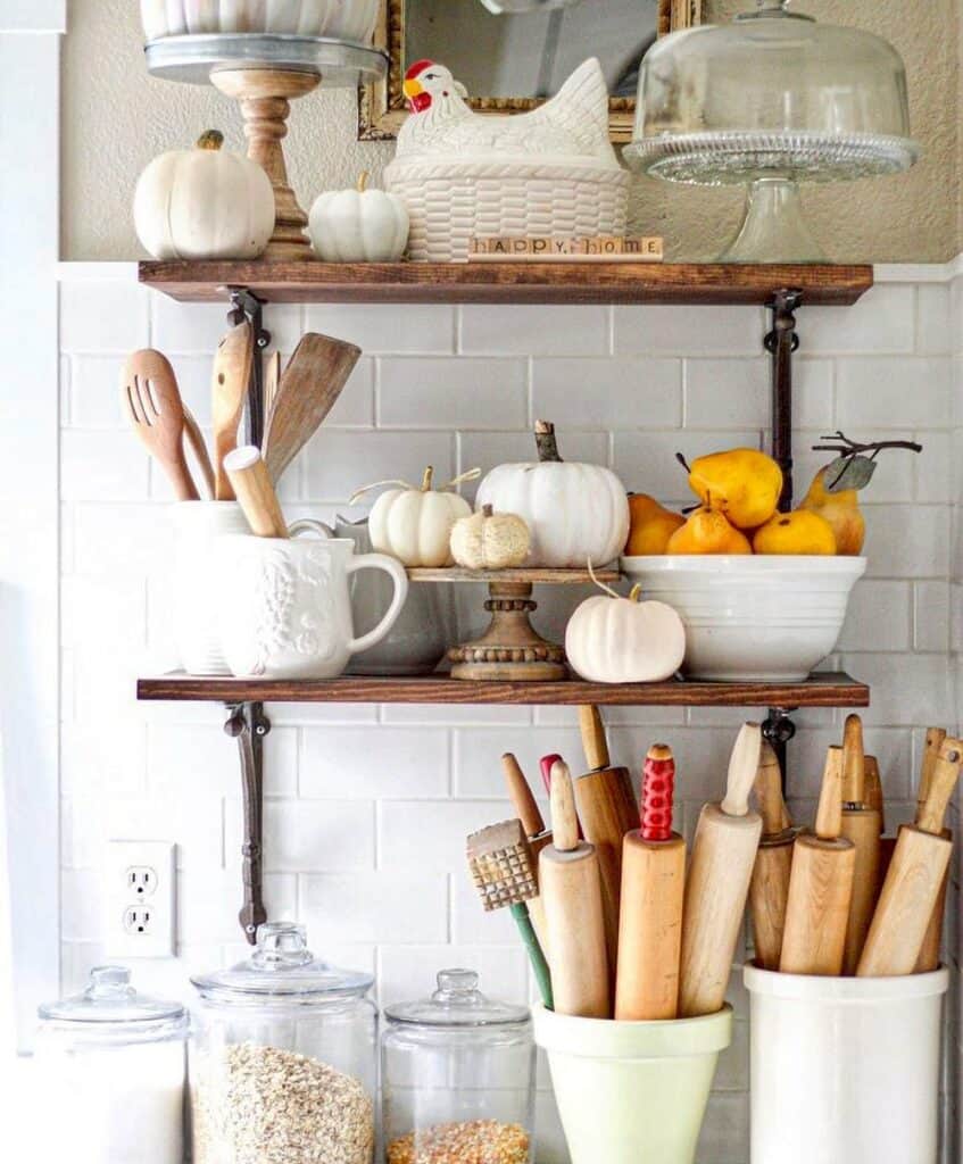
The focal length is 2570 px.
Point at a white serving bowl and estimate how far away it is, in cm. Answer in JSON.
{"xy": [753, 610], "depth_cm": 234.7}
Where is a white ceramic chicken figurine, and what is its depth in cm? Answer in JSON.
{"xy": [514, 132], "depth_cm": 239.2}
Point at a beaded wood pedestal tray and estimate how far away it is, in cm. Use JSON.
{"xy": [511, 623], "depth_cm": 239.4}
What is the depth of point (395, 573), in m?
2.354
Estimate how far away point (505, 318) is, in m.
2.559
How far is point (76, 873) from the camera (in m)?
2.591
